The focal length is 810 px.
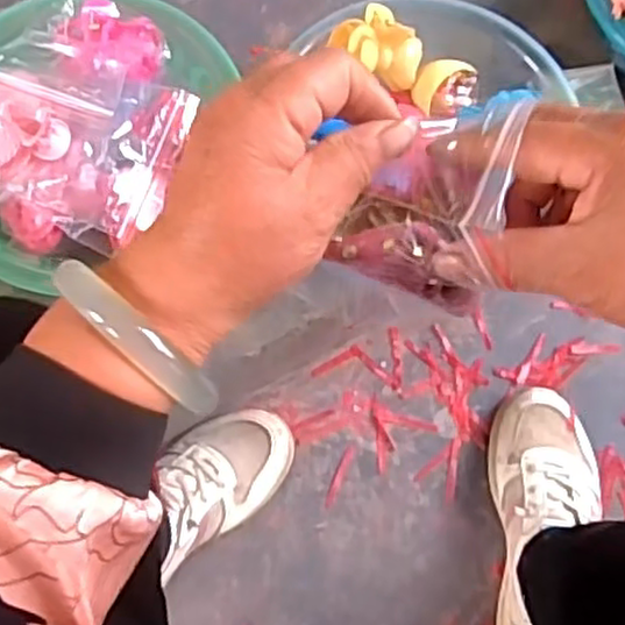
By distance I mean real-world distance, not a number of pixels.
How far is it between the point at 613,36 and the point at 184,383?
1.657 ft

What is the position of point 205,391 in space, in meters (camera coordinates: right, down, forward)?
(-0.038, 0.028, 0.290)

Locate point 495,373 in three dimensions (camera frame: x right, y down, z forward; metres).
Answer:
(0.180, 0.058, 0.820)

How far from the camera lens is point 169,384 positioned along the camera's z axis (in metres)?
0.281

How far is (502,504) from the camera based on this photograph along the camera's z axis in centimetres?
76.2

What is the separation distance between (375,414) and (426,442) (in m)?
0.055

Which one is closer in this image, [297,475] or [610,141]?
[610,141]

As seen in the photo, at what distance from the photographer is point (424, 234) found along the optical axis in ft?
1.020

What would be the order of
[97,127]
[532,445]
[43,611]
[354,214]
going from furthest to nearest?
[532,445], [97,127], [354,214], [43,611]

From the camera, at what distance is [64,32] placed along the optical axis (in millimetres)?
579

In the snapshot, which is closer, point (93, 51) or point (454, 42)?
point (93, 51)

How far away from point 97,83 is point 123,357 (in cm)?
37.6

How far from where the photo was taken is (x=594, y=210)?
27.7 centimetres

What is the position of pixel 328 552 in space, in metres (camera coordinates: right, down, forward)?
(0.014, 0.221, 0.778)

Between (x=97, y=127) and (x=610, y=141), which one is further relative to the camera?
(x=97, y=127)

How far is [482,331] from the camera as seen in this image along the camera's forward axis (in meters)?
0.828

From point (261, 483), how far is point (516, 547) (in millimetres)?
226

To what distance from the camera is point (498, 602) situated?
76.8cm

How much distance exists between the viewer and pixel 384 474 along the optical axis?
0.793 metres

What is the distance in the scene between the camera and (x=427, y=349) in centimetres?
82.4

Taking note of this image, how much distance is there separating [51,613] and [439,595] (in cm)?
56.1

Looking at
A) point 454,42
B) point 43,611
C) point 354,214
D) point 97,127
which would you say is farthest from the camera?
point 454,42

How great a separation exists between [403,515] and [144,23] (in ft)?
1.632
